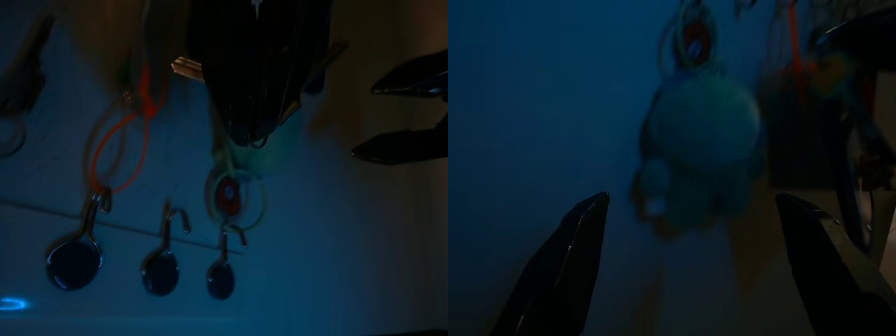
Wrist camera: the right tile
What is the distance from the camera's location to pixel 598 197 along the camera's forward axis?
0.10 meters

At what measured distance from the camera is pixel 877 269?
0.220 feet

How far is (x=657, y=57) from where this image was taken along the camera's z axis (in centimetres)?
16.4

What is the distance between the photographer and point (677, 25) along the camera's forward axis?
6.59 inches

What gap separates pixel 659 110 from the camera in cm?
15.3

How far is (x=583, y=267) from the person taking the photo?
0.271 feet

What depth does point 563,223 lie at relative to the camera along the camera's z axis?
0.276ft

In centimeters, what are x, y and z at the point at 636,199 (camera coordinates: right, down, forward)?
(-2.1, 1.8, 16.8)

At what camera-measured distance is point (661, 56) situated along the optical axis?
0.542ft

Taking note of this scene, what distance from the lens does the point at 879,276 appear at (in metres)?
0.07
